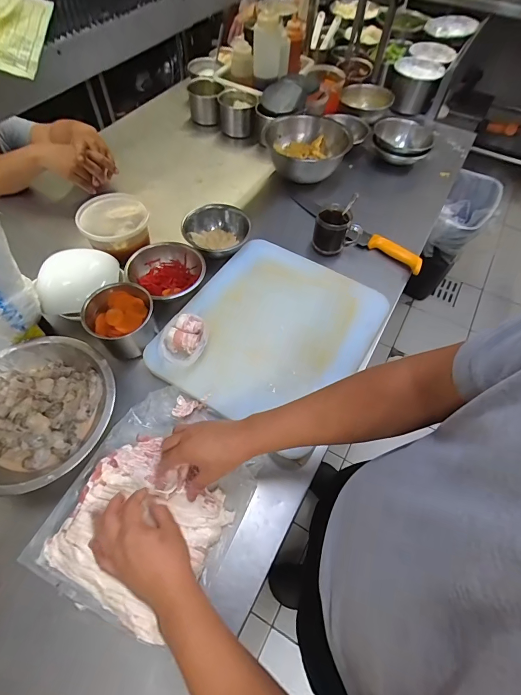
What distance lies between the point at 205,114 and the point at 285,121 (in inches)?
12.67

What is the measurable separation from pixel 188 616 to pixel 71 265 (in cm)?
62.0

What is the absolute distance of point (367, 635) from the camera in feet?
0.964

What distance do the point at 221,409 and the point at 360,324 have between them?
0.329 meters

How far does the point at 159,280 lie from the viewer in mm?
741

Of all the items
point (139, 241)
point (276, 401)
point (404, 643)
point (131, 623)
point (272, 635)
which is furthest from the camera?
point (272, 635)

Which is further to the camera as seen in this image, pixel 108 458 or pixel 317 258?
pixel 317 258

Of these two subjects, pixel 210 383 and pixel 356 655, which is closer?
pixel 356 655

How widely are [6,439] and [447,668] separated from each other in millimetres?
601

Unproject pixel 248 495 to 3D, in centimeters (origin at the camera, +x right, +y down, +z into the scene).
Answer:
(-1.8, 22.4, 53.5)

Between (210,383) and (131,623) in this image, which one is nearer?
(131,623)

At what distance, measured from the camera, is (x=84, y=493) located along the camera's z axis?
0.505 metres

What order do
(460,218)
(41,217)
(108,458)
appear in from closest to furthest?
1. (108,458)
2. (41,217)
3. (460,218)

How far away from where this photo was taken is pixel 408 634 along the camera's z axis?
0.259 metres

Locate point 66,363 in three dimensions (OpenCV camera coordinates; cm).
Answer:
(-34.3, 2.9, 62.6)

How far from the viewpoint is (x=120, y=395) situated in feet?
2.066

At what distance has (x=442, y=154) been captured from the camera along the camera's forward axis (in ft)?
3.681

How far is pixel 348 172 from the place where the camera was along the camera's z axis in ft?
3.374

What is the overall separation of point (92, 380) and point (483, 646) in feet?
1.879

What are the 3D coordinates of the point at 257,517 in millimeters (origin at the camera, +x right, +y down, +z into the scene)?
(-5, 256, 534)

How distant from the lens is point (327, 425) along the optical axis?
43.8 centimetres

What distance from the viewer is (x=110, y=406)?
22.20 inches

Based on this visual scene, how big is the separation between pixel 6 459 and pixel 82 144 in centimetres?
72.7
